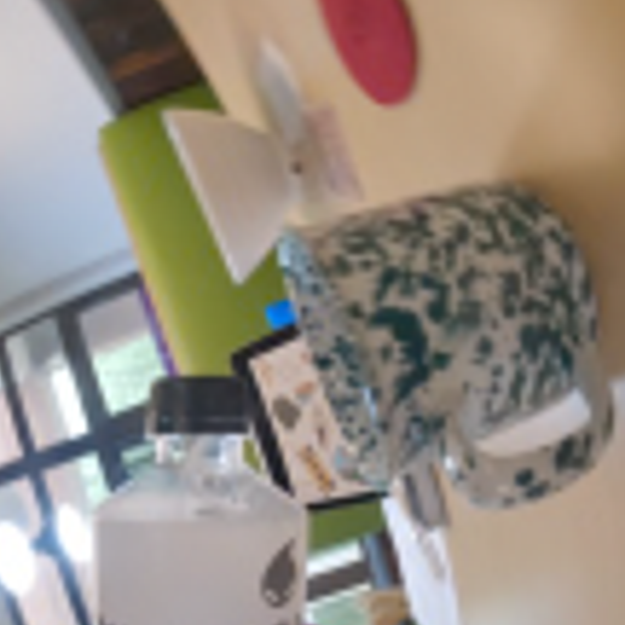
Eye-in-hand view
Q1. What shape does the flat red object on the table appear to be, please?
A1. Rounded, like an oval

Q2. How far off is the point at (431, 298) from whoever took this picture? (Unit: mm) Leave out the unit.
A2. 130

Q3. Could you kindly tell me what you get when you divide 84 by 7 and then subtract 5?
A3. Dividing 84 by 7 and then subtracting 5 gives 7.

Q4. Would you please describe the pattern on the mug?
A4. The mug has dark green speckles and blotches on a pale background.

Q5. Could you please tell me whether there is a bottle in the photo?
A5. Yes, there is a bottle in the photo.

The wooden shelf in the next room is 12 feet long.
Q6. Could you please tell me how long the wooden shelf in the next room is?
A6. 12 feet

